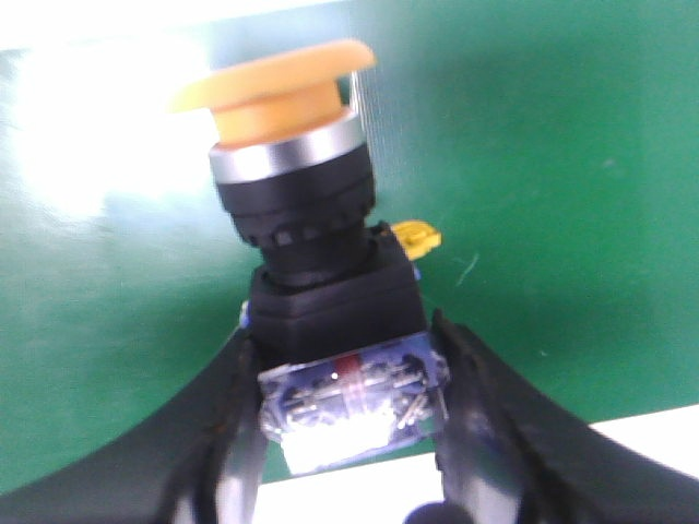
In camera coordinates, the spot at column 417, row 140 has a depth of 17 cm.
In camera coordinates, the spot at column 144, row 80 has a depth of 16 cm.
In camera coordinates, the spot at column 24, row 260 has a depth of 17 cm.
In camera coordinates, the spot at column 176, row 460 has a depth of 7 cm.
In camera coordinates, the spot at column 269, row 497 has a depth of 20 cm.
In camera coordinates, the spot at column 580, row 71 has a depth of 17 cm.
